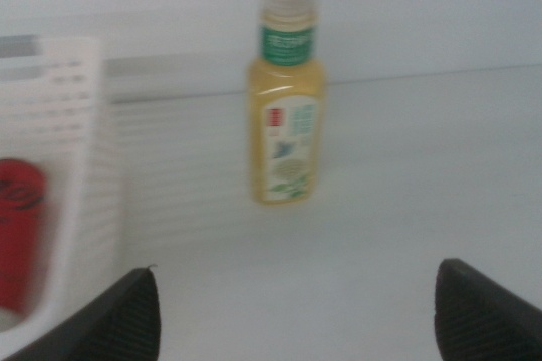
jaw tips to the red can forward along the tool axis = 183 millimeters
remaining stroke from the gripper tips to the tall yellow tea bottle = 254 millimeters
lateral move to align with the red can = left: 199 millimeters
